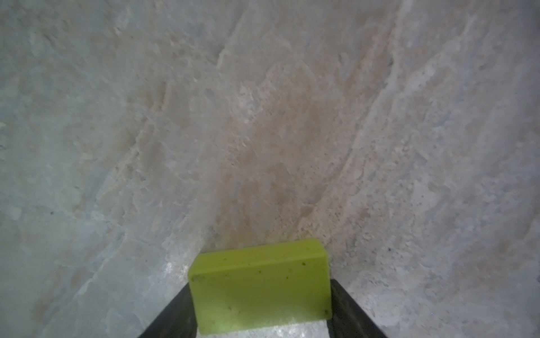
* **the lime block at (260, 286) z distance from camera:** 8 cm
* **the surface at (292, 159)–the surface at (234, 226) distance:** 4 cm
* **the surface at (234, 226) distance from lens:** 9 cm
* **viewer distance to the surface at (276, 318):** 8 cm
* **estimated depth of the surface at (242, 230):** 9 cm
